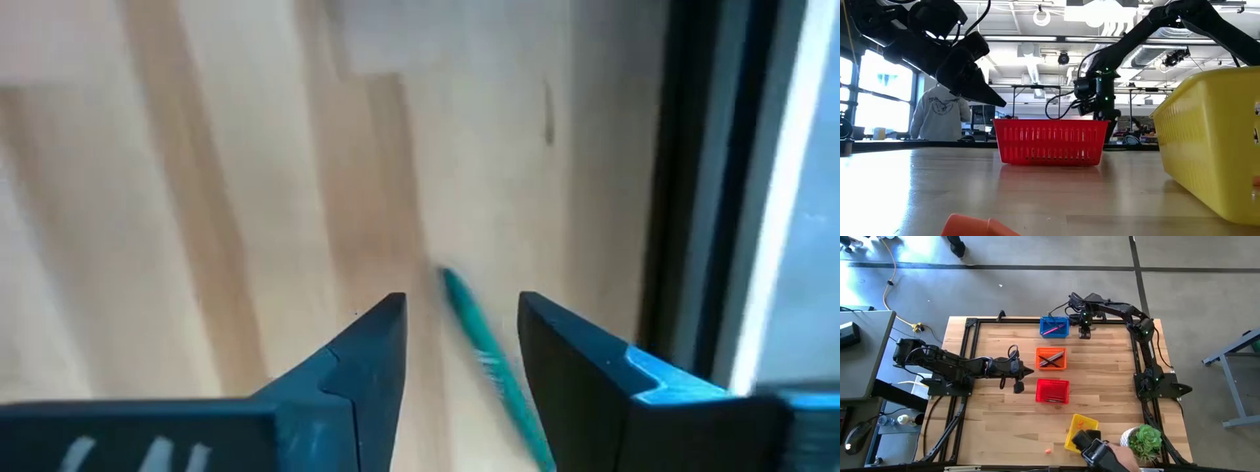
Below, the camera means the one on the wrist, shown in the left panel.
**Question:** If you stretched a string from the thin green stick seen at (488, 363) straight to the spot at pixel (29, 142), how long would it be? Measure in millimetres.
**Answer:** 152 millimeters

**Question:** is the thin green stick seen at (488, 363) more distant from the lens than the spot at pixel (405, 151)
Yes or no?
**Answer:** yes

**Question:** How far off is the spot at pixel (374, 107) from whoever took this picture? Measure in millimetres.
**Answer:** 118 millimeters

**Question:** Need depth of the spot at pixel (657, 23) from the camera. Measure in millimetres.
**Answer:** 113 millimeters

**Question:** Please tell me the depth of the spot at pixel (700, 50) as seen from the camera. Measure in millimetres.
**Answer:** 106 millimeters

**Question:** What is the true 3D distance from the spot at pixel (657, 23) to the spot at pixel (700, 50)? Measure in millimetres.
**Answer:** 15 millimeters

